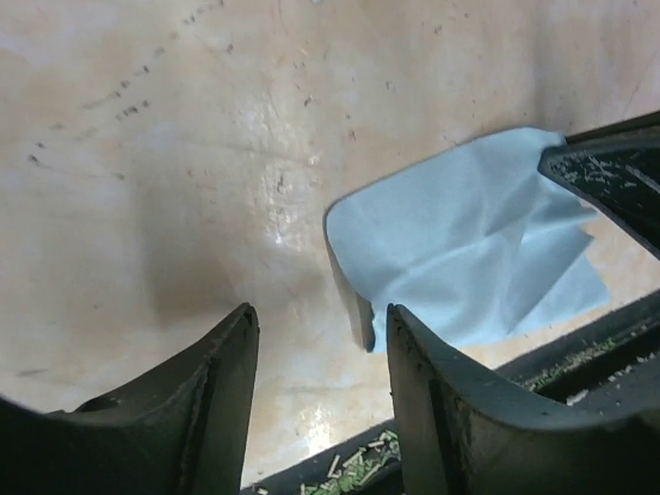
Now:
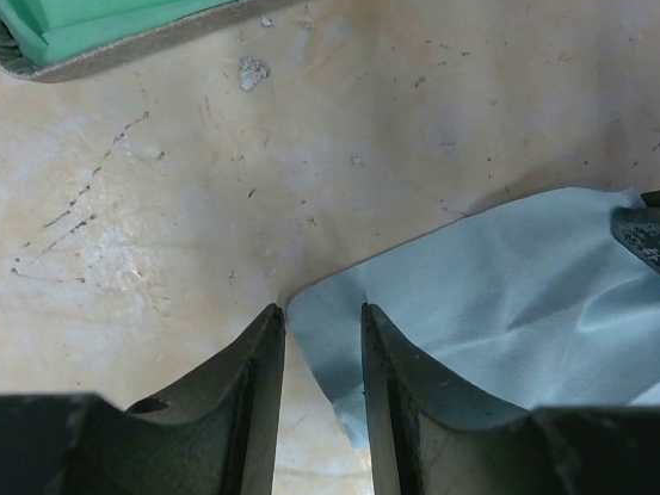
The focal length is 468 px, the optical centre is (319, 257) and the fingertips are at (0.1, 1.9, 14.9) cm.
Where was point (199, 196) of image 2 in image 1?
[260, 97]
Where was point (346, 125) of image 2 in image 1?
[386, 53]
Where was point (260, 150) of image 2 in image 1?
[319, 62]
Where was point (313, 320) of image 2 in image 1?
[346, 230]
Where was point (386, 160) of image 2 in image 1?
[410, 89]
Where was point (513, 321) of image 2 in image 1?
[488, 230]
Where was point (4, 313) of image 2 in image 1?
[10, 213]
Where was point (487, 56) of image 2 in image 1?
[479, 20]
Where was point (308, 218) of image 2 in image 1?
[350, 132]
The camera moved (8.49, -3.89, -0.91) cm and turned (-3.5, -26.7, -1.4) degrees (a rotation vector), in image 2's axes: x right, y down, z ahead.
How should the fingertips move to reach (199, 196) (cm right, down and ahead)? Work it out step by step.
Match in image 1: (260, 97)
Lens distortion: small
With the camera's turn undone = (260, 97) rotated by (3.5, 26.7, 1.4) degrees = (491, 55)
Parallax in x = 491 - 199 = 292 px
Pixels from centre = 491 - 319 = 172 px
Depth = (focal length × move right - pixels from centre × move ahead) / parallax = (468 × 8.49 - 172 × (-0.91)) / 292 = (3973.32 - (-156.52)) / 292 = 4129.84 / 292 = 14.1 cm
Right of the camera = (x - centre x) × depth / focal length = (199 - 319) × 14.1 / 468 = -3.6 cm
Down from the camera = (y - centre y) × depth / focal length = (196 - 257) × 14.1 / 468 = -1.8 cm
Offset = (right, down, depth) - fingertips = (-3.6, -1.8, 14.1) - (0.1, 1.9, 14.9) = (-3.7, -3.7, -0.8) cm
Would the fingertips close on that exact spot? no
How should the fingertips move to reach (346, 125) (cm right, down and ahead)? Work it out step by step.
Match in image 1: (386, 53)
Lens distortion: small
With the camera's turn undone = (386, 53) rotated by (3.5, 26.7, 1.4) degrees = (660, -26)
Parallax in x = 660 - 346 = 314 px
Pixels from centre = 660 - 319 = 341 px
Depth = (focal length × move right - pixels from centre × move ahead) / parallax = (468 × 8.49 - 341 × (-0.91)) / 314 = (3973.32 - (-310.31)) / 314 = 4283.63 / 314 = 13.6 cm
Right of the camera = (x - centre x) × depth / focal length = (346 - 319) × 13.6 / 468 = 0.8 cm
Down from the camera = (y - centre y) × depth / focal length = (125 - 257) × 13.6 / 468 = -3.8 cm
Offset = (right, down, depth) - fingertips = (0.8, -3.8, 13.6) - (0.1, 1.9, 14.9) = (0.7, -5.7, -1.3) cm
Would the fingertips close on that exact spot? no
